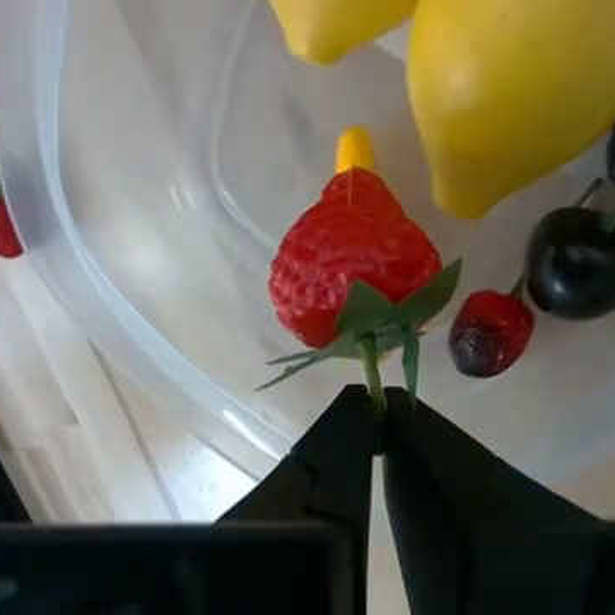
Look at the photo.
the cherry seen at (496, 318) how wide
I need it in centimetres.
2.0 cm
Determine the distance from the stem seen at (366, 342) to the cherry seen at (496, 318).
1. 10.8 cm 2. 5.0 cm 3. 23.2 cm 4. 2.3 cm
2
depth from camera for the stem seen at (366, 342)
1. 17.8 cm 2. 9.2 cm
2
